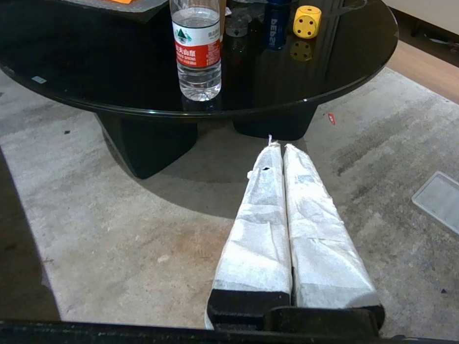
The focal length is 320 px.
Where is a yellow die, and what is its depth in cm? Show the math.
Location: (306, 24)
Endpoints: (294, 19), (320, 24)
Size in the image = √((320 - 294)² + (24 - 19)²) = 26 px
Real size ≈ 5.2 cm
Depth = focal length × real size / size in the image = 320 × 5.2 / 26 = 64.0 cm
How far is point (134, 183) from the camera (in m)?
0.920
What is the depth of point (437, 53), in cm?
157.7
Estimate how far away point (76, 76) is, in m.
0.528
